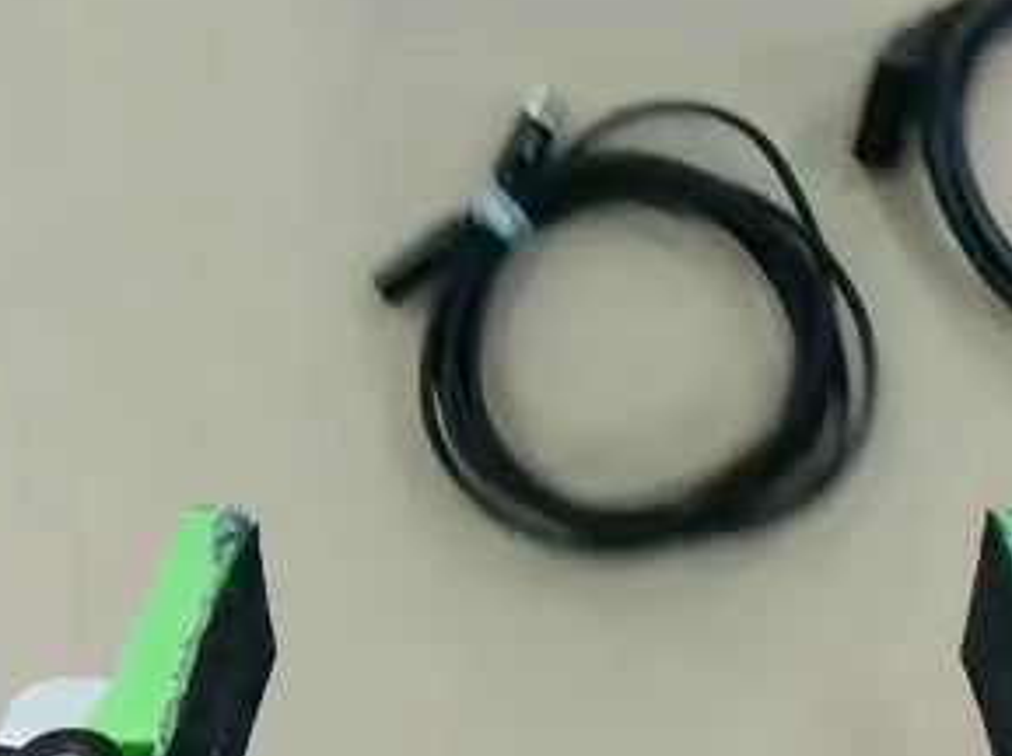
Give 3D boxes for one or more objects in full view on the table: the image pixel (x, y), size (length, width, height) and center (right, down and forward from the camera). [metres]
- coiled black cable: [534, 183], [0.150, 0.138, 0.022], [0.038, -0.018, 0.388] m

